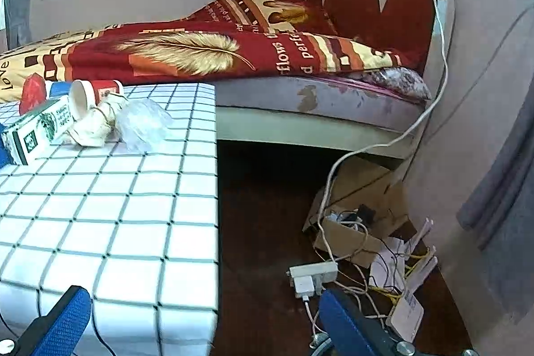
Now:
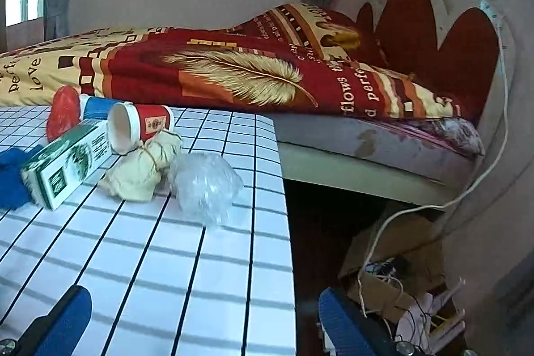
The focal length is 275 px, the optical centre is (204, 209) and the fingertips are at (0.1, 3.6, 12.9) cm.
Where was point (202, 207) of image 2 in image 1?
[138, 135]
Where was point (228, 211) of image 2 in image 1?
[164, 143]
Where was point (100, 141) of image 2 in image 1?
[63, 111]
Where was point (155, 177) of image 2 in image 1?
[106, 128]
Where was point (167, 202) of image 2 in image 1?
[116, 145]
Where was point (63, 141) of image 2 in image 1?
[33, 112]
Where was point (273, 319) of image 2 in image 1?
[195, 204]
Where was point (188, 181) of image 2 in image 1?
[127, 122]
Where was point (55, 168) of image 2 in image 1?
[28, 130]
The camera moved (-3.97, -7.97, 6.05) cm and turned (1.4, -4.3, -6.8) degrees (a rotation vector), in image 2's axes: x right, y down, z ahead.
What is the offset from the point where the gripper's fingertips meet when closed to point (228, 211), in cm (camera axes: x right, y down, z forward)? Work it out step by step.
Same point in image 1: (164, 143)
Lens distortion: small
Corrected for the turn = (164, 143) rotated by (-1.4, 4.3, 6.8) degrees = (193, 147)
Parallax in y = 147 - 211 = -64 px
Pixels from centre = 147 - 209 = -62 px
Depth = (focal length * move down - pixels from centre * move ahead) / parallax = (275 * (-7.97) - (-62) * 6.05) / (-64) = (-2191.75 - (-375.1)) / (-64) = -1816.65 / (-64) = 28.4 cm
Right of the camera = (x - centre x) * depth / focal length = (228 - 204) * 28.4 / 275 = 2.5 cm
Down from the camera = (y - centre y) * depth / focal length = (211 - 209) * 28.4 / 275 = 0.2 cm
From the fingertips = (right, down, depth) - fingertips = (2.5, 0.2, 28.4) - (0.1, 3.6, 12.9) = (2.4, -3.4, 15.5) cm
Between the fingers? no
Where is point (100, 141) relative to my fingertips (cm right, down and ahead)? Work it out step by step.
Same point in image 1: (63, 111)
Lens distortion: too large to triangulate
Depth ≈ 32.6 cm
Right of the camera ≈ -13.2 cm
Down from the camera ≈ -8.8 cm
From the fingertips = (right, down, depth) - fingertips = (-13.2, -8.8, 32.6) - (0.1, 3.6, 12.9) = (-13.3, -12.4, 19.7) cm
Between the fingers? no
